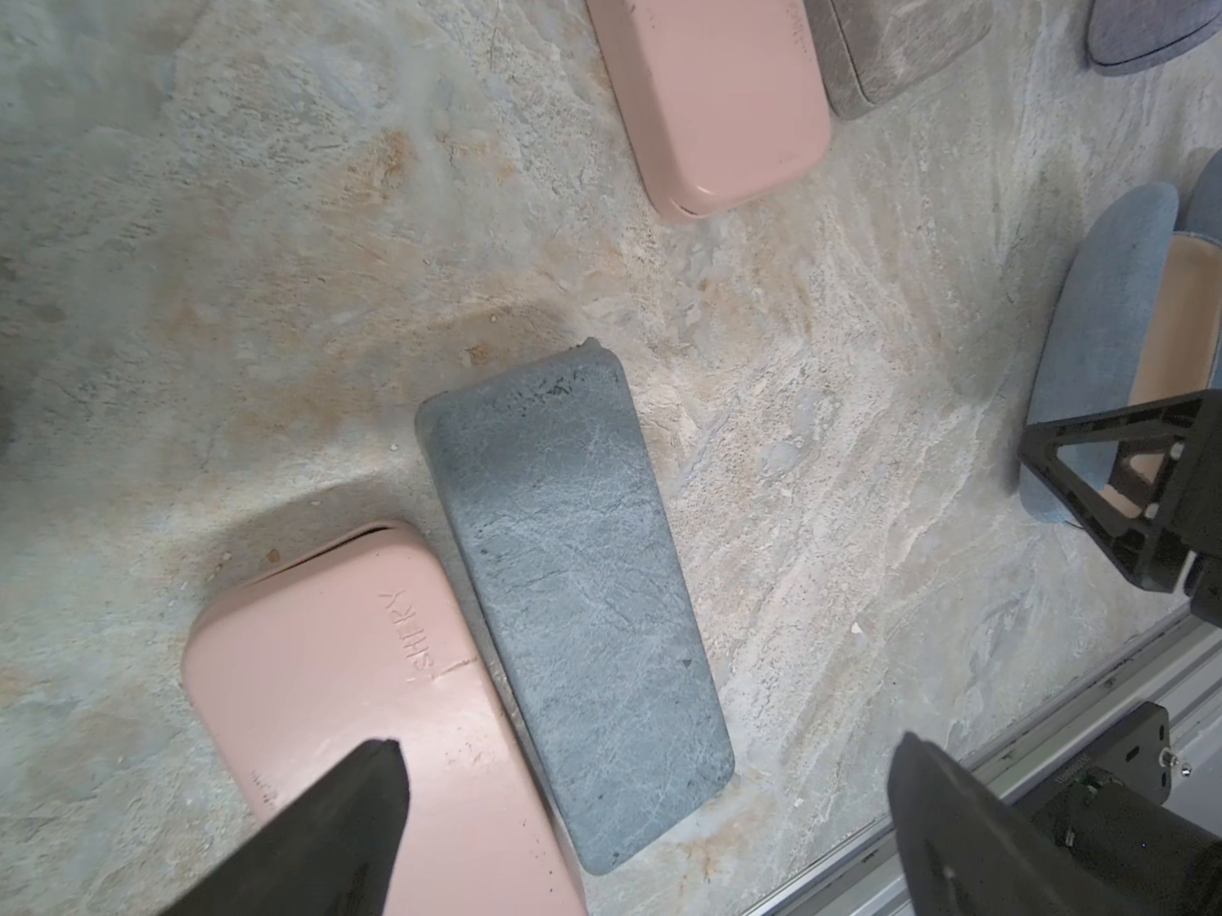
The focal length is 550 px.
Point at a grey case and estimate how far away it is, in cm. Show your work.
Location: (533, 443)
Edges: (509, 372), (673, 824)
Apparent size = sqrt((673 - 509)^2 + (824 - 372)^2) = 481 px
True size: about 15.7 cm
Depth = focal length * true size / apparent size = 550 * 15.7 / 481 = 18.0 cm
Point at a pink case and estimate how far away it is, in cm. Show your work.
Location: (697, 1)
Edges: (612, 82), (806, 23)
Apparent size = sqrt((806 - 612)^2 + (82 - 23)^2) = 203 px
True size: about 7.0 cm
Depth = focal length * true size / apparent size = 550 * 7.0 / 203 = 19.0 cm
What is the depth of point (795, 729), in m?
0.257
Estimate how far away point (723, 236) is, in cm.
21.9
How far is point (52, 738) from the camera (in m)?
0.151
